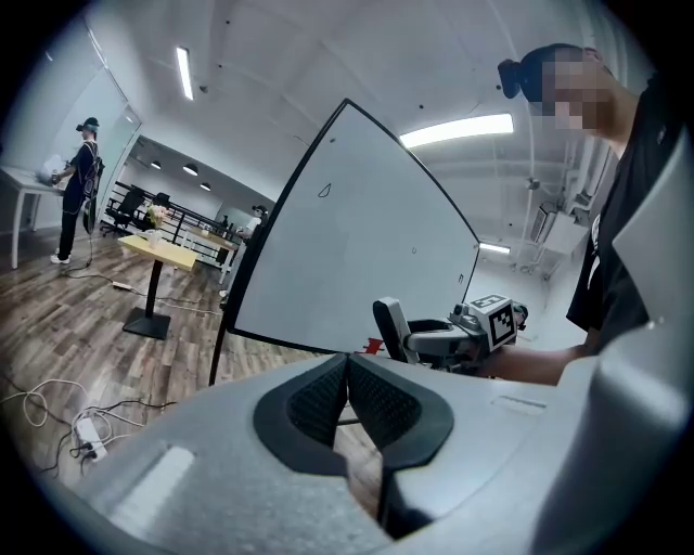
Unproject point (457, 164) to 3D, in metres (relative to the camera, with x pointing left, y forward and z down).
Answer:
(-2.010, 2.340, -2.052)

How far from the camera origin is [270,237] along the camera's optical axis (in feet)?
1.551

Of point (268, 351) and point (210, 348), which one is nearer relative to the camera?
point (210, 348)

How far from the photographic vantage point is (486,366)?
0.213m

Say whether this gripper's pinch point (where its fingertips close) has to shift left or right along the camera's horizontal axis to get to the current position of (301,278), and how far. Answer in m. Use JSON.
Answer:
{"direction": "left", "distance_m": 0.162}

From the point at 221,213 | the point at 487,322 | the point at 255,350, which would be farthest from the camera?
the point at 221,213

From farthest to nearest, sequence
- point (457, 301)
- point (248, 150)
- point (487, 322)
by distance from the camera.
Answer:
point (248, 150) > point (457, 301) > point (487, 322)

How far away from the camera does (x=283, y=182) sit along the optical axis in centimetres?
361.2

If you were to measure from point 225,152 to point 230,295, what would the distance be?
14.682 ft

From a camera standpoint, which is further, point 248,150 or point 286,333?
point 248,150

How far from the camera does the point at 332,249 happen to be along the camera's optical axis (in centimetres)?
56.8

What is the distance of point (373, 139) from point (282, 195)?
0.450 metres

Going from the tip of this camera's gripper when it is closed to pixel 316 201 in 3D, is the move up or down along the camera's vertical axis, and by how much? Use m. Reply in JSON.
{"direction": "up", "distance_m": 0.302}

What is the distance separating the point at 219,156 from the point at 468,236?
194.17 inches

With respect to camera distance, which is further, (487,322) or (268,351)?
(268,351)

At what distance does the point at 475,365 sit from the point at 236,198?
5130 millimetres

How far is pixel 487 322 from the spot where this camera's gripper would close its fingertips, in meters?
0.224

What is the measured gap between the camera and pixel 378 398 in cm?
7.1

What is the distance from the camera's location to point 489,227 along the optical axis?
3066 millimetres

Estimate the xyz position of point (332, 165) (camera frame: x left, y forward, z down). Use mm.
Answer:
(54, 511, -388)

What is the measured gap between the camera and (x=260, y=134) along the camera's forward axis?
8.864 feet

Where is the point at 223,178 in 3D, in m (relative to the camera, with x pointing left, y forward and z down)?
(3.127, 3.187, -2.456)

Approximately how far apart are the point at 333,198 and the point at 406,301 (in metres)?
0.576

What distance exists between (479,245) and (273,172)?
4.305 metres

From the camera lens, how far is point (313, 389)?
0.069 m

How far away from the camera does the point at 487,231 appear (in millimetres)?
3215

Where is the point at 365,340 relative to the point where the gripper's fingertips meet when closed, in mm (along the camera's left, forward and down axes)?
(-74, 595, 243)
